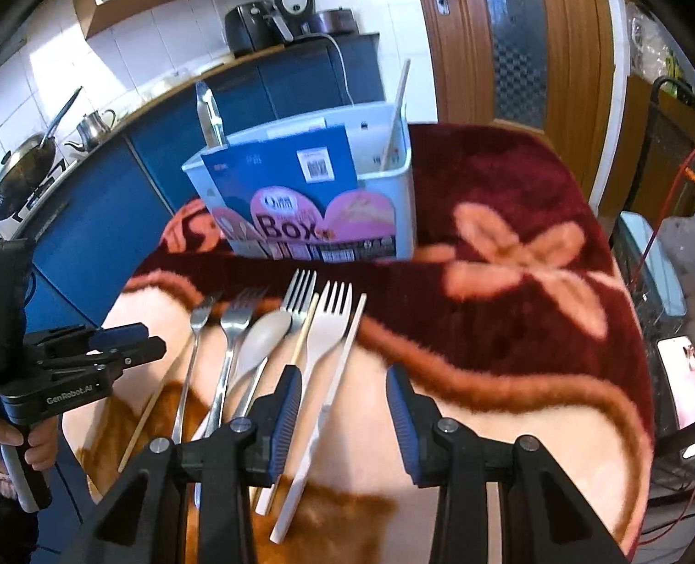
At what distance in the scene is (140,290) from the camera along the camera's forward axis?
0.29 metres

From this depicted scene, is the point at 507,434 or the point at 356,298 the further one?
the point at 356,298

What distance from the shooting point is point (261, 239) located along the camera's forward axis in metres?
0.24

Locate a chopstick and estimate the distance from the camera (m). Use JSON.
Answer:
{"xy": [397, 116], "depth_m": 0.184}

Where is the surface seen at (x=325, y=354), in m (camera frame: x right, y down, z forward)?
(-0.015, 0.048, 0.181)

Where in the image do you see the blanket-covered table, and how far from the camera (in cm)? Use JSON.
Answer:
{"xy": [502, 350], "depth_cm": 15.6}

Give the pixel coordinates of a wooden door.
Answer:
[525,52]

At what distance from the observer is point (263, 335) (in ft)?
0.62

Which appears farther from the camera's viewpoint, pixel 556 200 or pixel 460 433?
pixel 556 200

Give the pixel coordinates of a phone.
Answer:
(676, 377)

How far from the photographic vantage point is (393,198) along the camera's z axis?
187mm

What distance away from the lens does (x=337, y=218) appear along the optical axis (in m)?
0.20

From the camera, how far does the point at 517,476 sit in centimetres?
5.3

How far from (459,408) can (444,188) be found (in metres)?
0.22

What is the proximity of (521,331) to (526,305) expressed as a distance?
0.02 metres

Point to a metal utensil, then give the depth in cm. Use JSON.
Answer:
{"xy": [209, 116], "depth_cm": 21.4}

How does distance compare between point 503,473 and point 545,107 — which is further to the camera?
point 545,107

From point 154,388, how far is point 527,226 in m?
0.37

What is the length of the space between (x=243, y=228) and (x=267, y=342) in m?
0.10

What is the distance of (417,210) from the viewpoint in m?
0.27

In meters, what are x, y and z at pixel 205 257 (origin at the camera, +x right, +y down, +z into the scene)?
(-0.157, -0.029, 0.284)

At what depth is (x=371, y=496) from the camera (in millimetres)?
118

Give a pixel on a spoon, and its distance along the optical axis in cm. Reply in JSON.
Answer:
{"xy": [264, 338], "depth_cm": 18.8}
